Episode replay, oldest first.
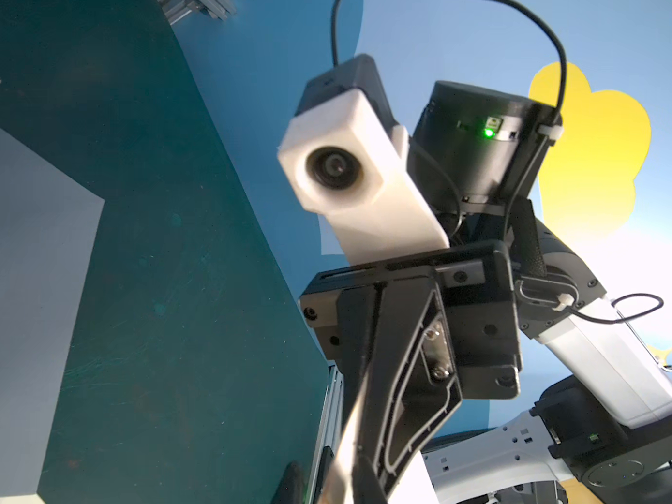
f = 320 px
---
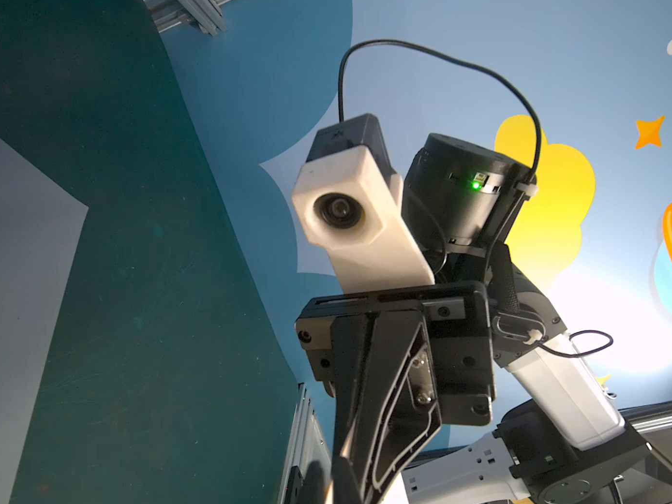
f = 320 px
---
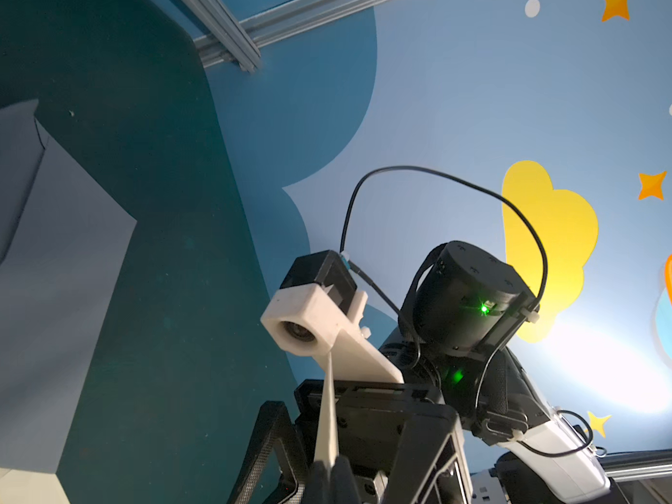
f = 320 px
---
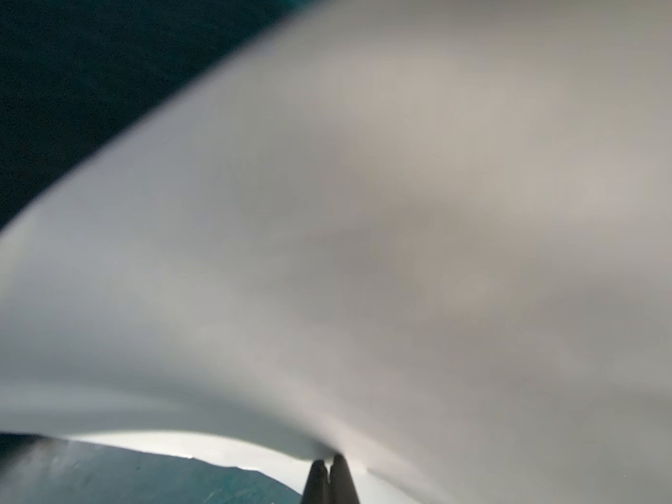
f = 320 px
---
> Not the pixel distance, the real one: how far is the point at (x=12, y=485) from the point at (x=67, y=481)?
roughly 1.1 cm
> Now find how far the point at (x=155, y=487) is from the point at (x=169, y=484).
About 0.5 cm.
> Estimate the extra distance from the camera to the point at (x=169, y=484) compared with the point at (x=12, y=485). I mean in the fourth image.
Just about 3.2 cm.
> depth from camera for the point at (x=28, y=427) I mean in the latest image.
7.4 cm.
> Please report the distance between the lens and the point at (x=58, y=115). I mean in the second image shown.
Estimated at 28.3 cm.
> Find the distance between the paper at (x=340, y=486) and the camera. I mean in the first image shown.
Depth: 9.1 cm.
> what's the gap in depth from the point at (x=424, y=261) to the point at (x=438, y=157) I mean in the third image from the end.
Roughly 6.1 cm.
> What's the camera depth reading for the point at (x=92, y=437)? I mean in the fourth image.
It's roughly 8.3 cm from the lens.
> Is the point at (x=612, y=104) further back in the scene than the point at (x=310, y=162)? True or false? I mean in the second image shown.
true
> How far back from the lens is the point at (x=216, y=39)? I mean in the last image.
Around 8.4 cm.
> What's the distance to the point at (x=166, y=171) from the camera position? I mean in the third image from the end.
It's 42.6 cm away.
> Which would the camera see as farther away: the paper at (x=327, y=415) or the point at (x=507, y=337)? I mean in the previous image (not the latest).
It's the point at (x=507, y=337).
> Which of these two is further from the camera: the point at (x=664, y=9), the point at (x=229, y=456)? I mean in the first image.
Farther: the point at (x=664, y=9)
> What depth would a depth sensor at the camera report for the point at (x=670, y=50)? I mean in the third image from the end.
About 58.2 cm from the camera.
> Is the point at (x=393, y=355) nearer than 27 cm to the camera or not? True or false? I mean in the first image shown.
true
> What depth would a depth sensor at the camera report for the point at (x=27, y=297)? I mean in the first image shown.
Around 20.6 cm.
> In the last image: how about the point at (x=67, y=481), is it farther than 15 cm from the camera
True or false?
false
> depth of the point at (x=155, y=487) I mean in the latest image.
10.1 cm.
